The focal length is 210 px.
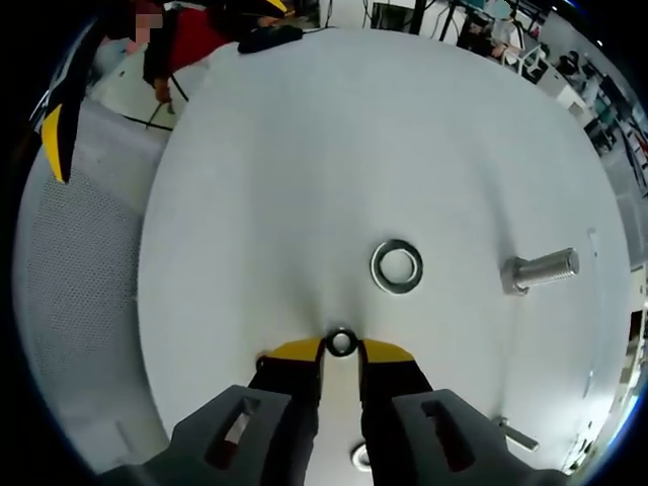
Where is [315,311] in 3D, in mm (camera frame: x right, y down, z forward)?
(-10, 37, 122)

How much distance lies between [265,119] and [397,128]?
0.12m

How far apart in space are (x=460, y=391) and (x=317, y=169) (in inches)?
7.49

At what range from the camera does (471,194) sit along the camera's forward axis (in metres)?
0.14

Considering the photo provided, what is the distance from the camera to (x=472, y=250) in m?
0.13

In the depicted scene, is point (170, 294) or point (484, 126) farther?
point (484, 126)

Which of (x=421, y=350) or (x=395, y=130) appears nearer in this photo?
(x=421, y=350)

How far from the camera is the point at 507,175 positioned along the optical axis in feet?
0.49

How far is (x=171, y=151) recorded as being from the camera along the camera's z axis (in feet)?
0.52

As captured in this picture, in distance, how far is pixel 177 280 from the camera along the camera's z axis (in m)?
0.12

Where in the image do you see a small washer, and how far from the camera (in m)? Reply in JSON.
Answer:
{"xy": [341, 330], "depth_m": 0.119}

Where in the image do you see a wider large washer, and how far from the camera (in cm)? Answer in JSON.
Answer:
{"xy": [377, 265], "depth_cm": 12.8}

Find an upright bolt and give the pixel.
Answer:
(542,269)

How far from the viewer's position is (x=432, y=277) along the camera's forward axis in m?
0.13

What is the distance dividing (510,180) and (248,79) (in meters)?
0.31

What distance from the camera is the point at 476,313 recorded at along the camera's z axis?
12.0 cm

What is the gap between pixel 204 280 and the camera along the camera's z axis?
12.6cm

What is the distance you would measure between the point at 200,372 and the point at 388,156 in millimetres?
208

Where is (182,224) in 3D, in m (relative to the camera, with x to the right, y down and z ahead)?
(-0.115, -0.018, 0.136)

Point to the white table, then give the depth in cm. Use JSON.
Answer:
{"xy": [305, 152], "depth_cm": 15.0}
